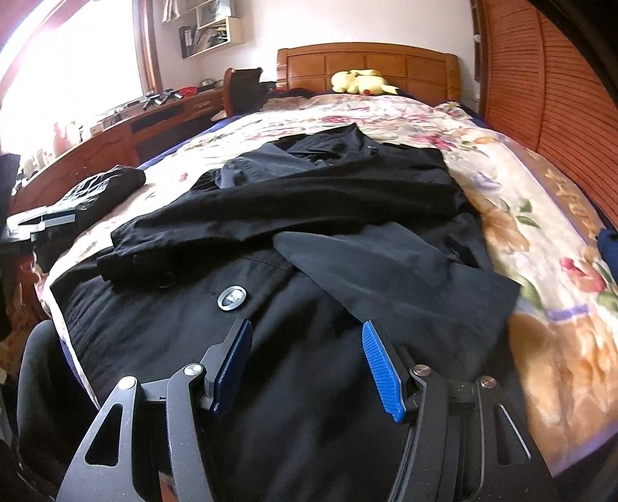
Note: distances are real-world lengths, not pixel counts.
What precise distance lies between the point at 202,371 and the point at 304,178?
21.3 centimetres

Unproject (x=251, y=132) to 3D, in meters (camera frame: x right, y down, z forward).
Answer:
(-0.207, -0.506, 0.820)

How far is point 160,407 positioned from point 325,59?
2.027 m

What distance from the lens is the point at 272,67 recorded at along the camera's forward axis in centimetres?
153.5

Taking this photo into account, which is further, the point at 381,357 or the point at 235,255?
the point at 235,255

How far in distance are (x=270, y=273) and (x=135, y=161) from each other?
1.460 m

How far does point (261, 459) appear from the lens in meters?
0.093

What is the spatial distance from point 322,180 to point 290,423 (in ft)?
0.712

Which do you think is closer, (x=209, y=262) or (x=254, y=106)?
(x=209, y=262)

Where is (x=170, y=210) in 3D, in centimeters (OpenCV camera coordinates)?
(-14.1, -5.7, 22.4)

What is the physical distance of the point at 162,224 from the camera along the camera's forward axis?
0.226m

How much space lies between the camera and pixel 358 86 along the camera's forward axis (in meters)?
1.246

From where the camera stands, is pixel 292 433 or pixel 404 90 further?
pixel 404 90

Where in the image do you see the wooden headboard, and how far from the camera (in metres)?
[367, 66], 1.264 metres

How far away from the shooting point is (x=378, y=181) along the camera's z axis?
24.4cm

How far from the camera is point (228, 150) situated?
2.110 feet

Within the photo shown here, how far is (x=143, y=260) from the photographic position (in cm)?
19.5

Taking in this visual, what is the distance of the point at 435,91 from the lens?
119.2 cm
